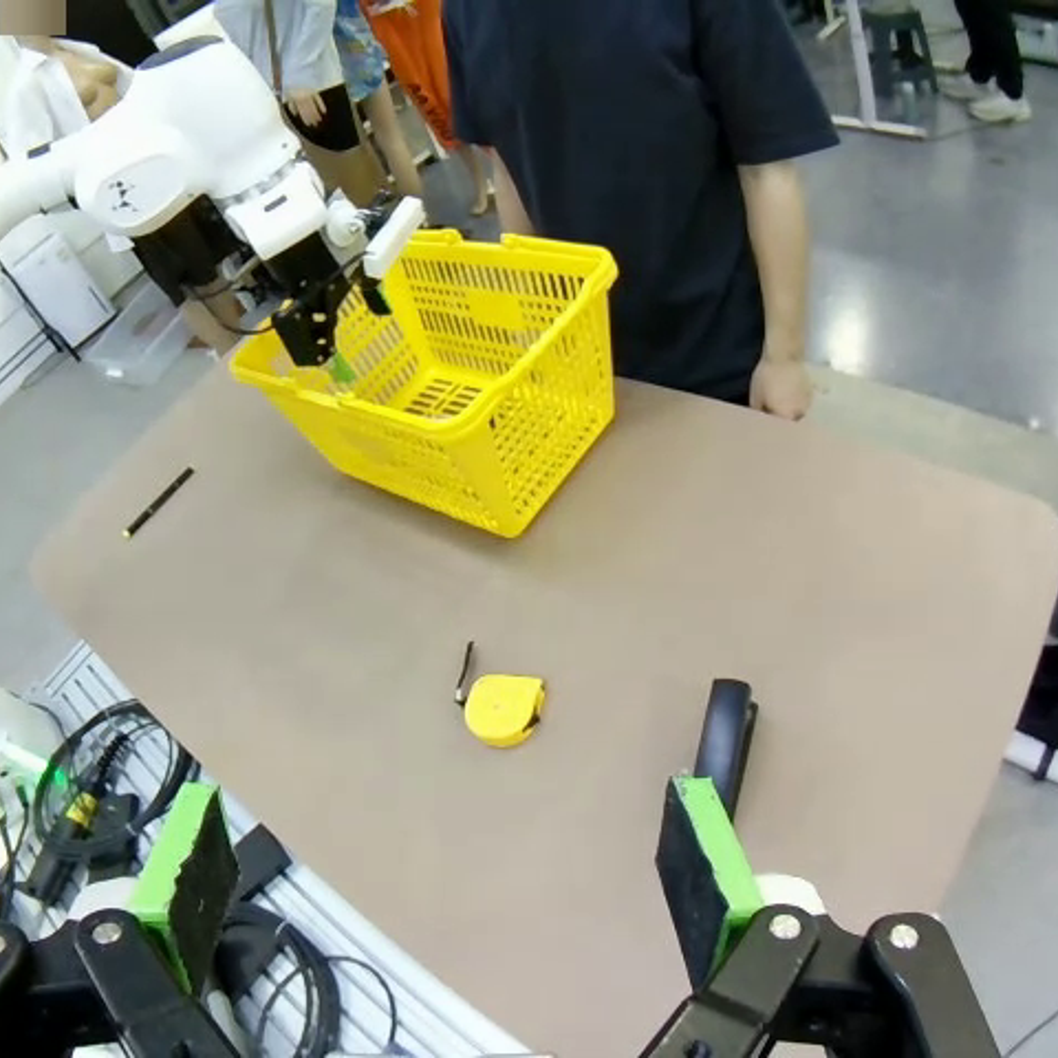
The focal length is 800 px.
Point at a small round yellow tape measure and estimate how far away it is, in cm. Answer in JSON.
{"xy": [501, 710], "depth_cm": 63.1}
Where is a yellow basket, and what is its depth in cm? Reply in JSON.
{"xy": [430, 391], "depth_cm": 96.3}
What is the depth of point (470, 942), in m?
0.541
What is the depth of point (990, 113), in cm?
244.3
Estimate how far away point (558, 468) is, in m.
0.758
